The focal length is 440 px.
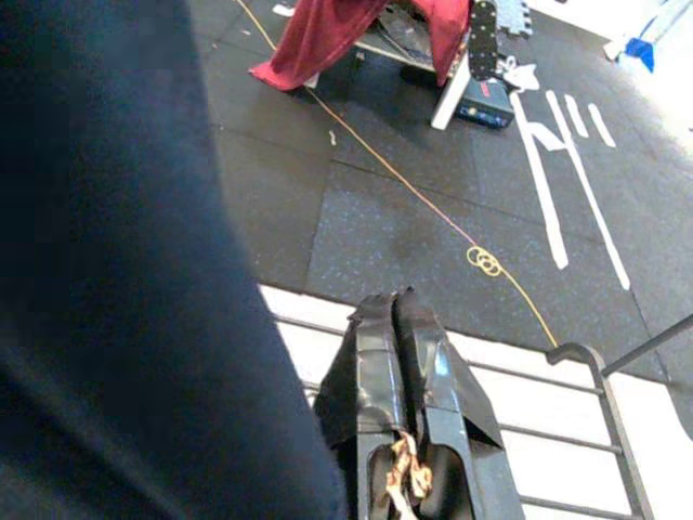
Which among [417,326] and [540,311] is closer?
[417,326]

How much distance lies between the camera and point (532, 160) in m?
1.529

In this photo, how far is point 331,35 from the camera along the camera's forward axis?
1.151m

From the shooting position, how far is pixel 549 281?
1.156 meters

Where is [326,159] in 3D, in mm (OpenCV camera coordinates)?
(-57, -260, 1206)

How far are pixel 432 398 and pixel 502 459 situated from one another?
0.015m

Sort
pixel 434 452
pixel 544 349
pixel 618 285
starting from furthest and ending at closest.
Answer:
pixel 618 285
pixel 544 349
pixel 434 452

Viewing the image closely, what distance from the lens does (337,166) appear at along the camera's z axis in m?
1.203

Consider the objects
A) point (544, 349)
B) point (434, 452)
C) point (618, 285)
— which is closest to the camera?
point (434, 452)

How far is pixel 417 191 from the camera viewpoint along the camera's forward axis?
4.034ft

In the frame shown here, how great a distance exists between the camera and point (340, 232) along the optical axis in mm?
1048

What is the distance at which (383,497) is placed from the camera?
0.198 feet

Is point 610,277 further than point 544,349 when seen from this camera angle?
Yes

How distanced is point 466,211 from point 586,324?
42.2cm

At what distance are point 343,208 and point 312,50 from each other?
1.533 ft

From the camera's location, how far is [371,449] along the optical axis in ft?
0.204

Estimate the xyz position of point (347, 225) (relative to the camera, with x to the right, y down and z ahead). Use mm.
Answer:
(0, -69, 1066)

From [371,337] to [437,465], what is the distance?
0.97 inches

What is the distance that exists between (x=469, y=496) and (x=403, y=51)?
57.26 inches

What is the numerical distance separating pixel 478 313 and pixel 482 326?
34mm

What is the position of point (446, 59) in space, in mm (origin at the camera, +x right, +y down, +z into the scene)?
(257, -505, 1128)

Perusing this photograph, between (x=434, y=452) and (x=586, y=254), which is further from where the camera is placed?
(x=586, y=254)

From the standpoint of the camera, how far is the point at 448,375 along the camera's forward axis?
7.1cm
